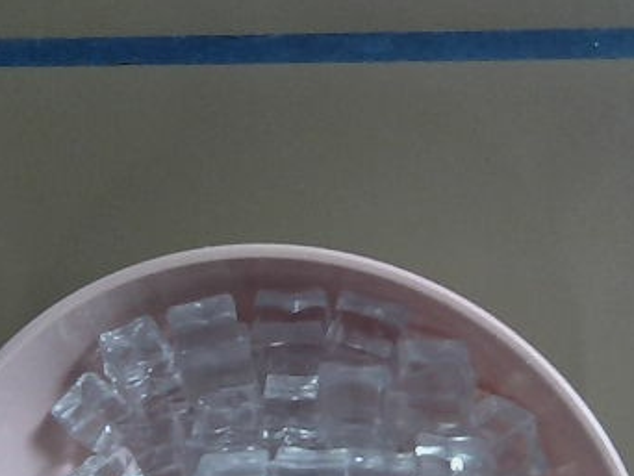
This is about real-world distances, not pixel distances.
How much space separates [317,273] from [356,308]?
0.031 m

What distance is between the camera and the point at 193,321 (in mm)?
267

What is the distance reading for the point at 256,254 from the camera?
0.217 meters

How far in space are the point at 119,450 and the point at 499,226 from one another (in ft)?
0.494

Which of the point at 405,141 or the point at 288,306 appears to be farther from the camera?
the point at 405,141

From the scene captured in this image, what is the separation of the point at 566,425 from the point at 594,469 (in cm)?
1.4

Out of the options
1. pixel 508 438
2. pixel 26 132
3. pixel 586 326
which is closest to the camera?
pixel 508 438

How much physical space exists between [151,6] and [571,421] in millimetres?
207

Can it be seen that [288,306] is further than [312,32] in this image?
No

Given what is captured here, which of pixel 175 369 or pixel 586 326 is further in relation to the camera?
pixel 586 326

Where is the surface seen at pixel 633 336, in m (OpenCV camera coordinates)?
(0.113, 0.035, 0.299)

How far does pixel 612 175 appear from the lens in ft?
0.979

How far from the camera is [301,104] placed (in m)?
0.312

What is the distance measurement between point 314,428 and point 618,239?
0.127 m

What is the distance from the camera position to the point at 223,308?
0.884 ft

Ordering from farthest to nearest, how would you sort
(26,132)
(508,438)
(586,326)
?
(26,132)
(586,326)
(508,438)

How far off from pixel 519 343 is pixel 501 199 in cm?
10.4

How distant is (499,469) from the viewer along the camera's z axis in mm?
255

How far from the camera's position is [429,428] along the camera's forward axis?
0.843ft

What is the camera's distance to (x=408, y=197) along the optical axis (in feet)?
1.010

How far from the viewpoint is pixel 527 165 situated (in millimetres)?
302

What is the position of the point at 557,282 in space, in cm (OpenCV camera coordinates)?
(8.6, 1.6, 30.2)

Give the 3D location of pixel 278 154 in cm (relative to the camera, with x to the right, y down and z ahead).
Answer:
(-1.4, -3.0, 31.4)
